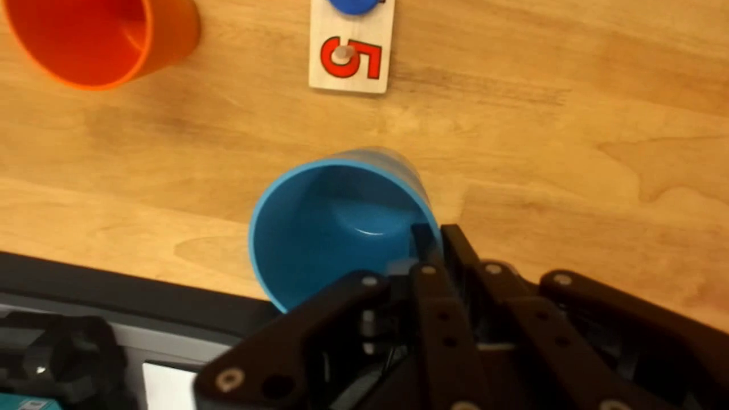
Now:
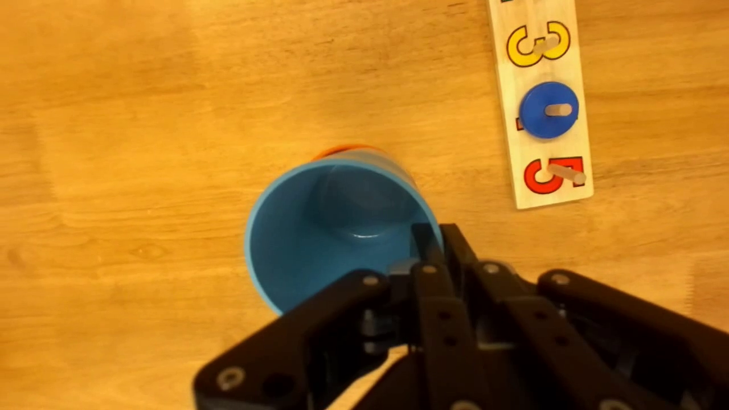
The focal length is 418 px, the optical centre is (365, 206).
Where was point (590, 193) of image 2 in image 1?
[383, 89]
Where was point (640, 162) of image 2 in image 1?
[442, 72]
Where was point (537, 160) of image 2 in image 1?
[337, 38]
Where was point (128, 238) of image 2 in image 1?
out of view
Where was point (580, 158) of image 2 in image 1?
[379, 48]
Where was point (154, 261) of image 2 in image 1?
out of view
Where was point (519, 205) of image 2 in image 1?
[311, 82]
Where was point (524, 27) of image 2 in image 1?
out of view
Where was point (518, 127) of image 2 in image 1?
out of view
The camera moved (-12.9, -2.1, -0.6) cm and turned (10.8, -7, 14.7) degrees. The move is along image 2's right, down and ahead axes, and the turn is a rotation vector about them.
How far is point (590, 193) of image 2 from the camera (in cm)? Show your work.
Same point in image 1: (383, 89)
Lens distortion: small
Corrected for the turn = (383, 89) rotated by (-10.8, 7, -14.7) degrees = (413, 162)
Disparity in x = 413 − 590 = -177 px
Pixels from centre = 413 − 365 = 48 px
Depth = (focal length × move right − pixels from centre × move ahead) / disparity = (418 × (-12.9) − 48 × (-0.6)) / (-177) = (-5392.2 − (-28.8)) / (-177) = -5363.4 / (-177) = 30.3 cm
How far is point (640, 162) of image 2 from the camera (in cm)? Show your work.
Same point in image 1: (442, 72)
Lens distortion: small
Corrected for the turn = (442, 72) rotated by (-10.8, 7, -14.7) degrees = (465, 131)
Disparity in x = 465 − 640 = -175 px
Pixels from centre = 465 − 365 = 100 px
Depth = (focal length × move right − pixels from centre × move ahead) / disparity = (418 × (-12.9) − 100 × (-0.6)) / (-175) = (-5392.2 − (-60)) / (-175) = -5332.2 / (-175) = 30.5 cm
